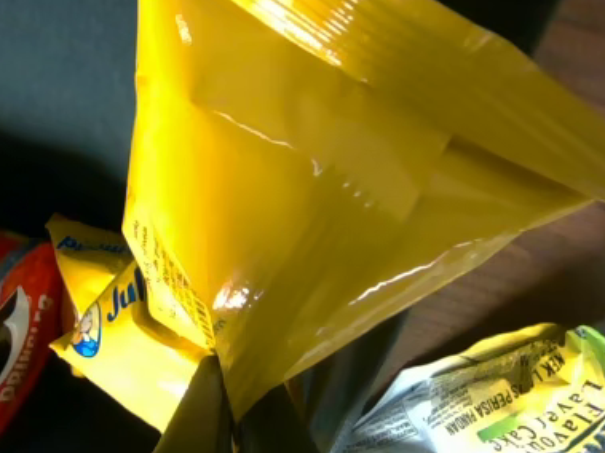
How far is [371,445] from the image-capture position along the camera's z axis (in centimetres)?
18.9

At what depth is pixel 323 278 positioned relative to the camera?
9.0cm

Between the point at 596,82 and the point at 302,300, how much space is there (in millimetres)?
110

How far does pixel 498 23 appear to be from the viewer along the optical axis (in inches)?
5.58

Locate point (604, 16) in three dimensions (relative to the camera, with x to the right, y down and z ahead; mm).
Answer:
(76, -54, 141)

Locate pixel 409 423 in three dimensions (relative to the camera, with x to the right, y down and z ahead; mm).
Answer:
(36, 68, 188)

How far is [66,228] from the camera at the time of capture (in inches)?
6.45

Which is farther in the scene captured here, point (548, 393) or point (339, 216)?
point (548, 393)

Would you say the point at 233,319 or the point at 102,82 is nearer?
the point at 233,319

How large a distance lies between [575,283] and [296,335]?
0.119 metres

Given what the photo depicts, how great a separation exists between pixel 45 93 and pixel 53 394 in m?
0.110

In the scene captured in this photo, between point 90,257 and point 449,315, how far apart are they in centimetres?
11.8

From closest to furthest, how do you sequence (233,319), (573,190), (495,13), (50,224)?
(233,319), (573,190), (495,13), (50,224)

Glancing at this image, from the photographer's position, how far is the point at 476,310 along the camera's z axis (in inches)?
7.07

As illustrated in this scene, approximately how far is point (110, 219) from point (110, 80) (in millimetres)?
48

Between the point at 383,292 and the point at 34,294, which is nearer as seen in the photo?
the point at 383,292

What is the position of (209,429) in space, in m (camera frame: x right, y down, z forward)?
(-0.012, 0.027, 0.069)

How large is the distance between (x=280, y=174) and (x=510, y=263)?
0.351ft

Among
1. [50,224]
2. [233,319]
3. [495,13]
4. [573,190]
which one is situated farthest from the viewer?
[50,224]

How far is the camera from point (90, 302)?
0.154 meters

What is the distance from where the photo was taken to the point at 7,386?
15.7cm

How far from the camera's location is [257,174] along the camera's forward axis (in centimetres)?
9.1

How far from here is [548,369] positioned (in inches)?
5.76
